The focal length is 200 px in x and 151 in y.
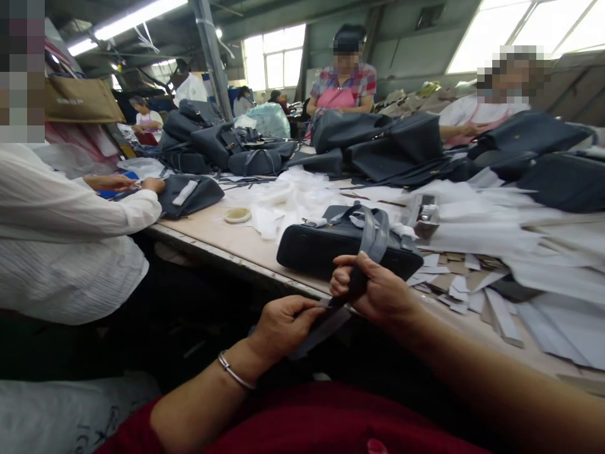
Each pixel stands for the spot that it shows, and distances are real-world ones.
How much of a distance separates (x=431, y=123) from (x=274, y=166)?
0.639 m

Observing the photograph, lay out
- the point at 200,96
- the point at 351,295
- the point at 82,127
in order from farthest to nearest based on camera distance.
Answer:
the point at 200,96 > the point at 82,127 > the point at 351,295

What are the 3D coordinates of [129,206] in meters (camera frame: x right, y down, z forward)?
(-0.432, -0.069, 0.418)

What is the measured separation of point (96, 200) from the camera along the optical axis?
1.102ft

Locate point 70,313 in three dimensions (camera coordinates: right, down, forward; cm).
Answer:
(-55.9, 28.1, 37.3)

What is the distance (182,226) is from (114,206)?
0.252 m

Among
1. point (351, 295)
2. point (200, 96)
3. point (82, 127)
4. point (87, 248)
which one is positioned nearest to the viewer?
point (351, 295)

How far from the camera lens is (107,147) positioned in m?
0.840

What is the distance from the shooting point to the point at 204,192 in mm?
680

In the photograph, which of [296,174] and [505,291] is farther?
[296,174]

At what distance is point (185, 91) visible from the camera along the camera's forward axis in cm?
136.7

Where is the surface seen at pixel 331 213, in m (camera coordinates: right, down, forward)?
(0.094, -0.061, 0.705)

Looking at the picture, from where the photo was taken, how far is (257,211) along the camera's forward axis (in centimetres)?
66.1

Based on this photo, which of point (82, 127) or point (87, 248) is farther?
point (82, 127)

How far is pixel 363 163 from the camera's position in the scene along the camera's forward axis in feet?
3.025

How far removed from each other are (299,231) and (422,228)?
1.093 ft

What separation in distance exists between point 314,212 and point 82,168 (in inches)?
46.24

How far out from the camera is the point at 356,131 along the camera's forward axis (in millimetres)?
916

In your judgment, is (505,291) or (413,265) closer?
(413,265)

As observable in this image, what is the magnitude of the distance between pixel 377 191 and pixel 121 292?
97.7 centimetres

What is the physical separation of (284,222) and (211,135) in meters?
0.792

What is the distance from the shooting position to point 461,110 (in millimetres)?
1451

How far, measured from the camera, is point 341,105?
1497 millimetres
